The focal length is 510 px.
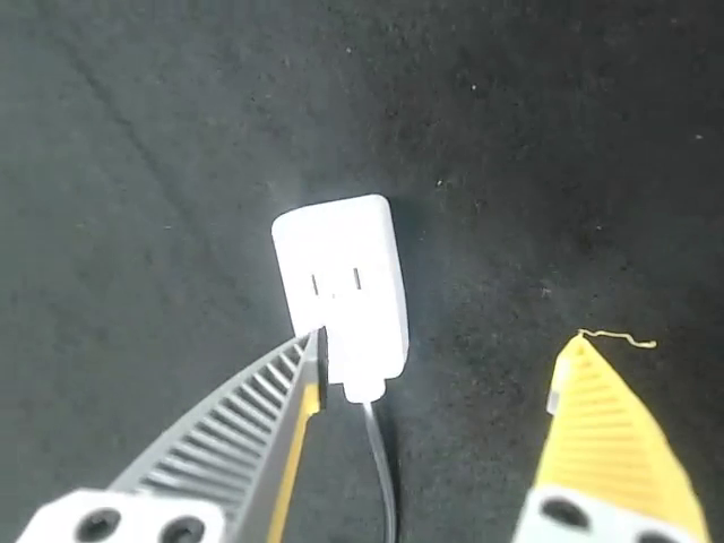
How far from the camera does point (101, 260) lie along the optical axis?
0.733 feet

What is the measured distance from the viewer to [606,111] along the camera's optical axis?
0.511 ft

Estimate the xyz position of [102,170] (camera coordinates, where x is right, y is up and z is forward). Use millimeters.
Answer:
(-108, 44, 215)

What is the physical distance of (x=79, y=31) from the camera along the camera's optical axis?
20.5 cm

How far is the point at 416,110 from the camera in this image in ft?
0.57

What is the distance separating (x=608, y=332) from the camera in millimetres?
166

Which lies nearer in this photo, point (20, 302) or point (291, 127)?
point (291, 127)

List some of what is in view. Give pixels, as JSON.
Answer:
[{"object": "white outlet socket", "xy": [339, 282]}]

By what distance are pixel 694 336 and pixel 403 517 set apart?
122 millimetres

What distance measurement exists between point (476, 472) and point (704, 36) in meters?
0.16

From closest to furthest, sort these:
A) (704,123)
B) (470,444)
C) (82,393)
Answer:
1. (704,123)
2. (470,444)
3. (82,393)

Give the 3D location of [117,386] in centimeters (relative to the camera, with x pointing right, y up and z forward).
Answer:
(-11.1, -5.1, 23.3)

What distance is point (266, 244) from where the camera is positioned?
200 mm

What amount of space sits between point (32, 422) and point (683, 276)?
287mm

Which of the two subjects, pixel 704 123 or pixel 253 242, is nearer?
pixel 704 123

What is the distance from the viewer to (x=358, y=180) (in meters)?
0.18

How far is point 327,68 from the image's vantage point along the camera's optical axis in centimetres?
17.9

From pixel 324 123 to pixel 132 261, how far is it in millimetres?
103
